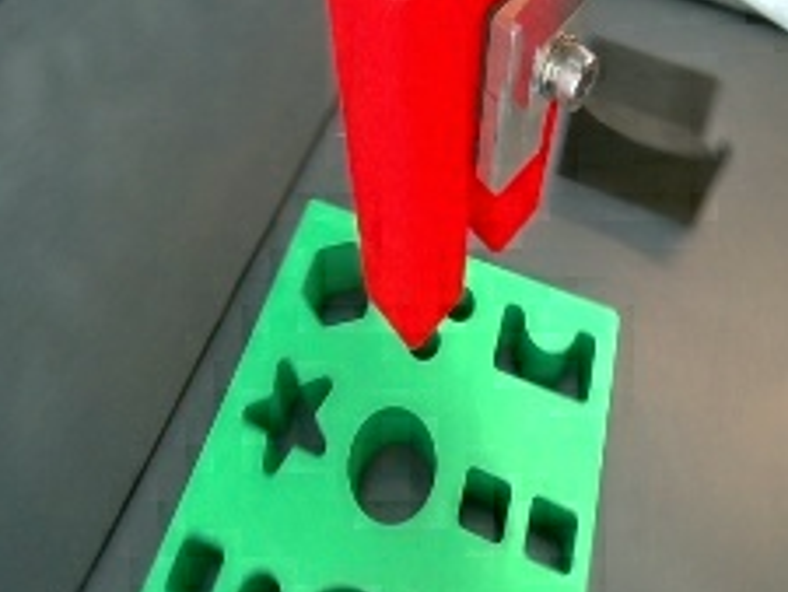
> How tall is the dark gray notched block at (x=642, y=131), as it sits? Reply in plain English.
Its top is 62 mm up.
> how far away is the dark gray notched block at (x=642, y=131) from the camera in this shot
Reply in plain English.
Its depth is about 495 mm.
